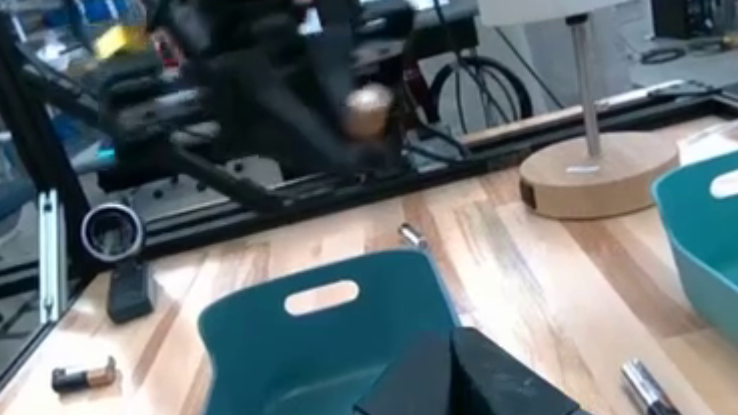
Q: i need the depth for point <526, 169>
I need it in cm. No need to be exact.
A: Close to 63 cm.
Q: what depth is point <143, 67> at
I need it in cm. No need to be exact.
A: The depth is 31 cm.
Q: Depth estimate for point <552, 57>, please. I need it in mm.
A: Depth: 1491 mm.
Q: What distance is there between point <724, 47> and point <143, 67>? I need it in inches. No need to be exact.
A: Best guess: 193 in.
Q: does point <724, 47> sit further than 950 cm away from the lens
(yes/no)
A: no
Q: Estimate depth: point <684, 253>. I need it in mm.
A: It's roughly 364 mm from the lens.
